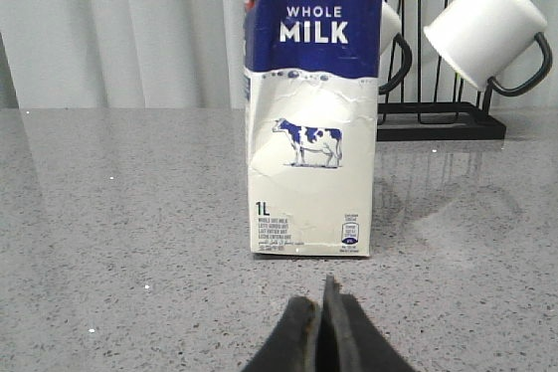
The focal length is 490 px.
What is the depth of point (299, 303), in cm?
10.7
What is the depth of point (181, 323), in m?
0.246
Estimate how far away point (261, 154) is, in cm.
27.2
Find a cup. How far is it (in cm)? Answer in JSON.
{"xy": [478, 35], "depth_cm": 47.0}
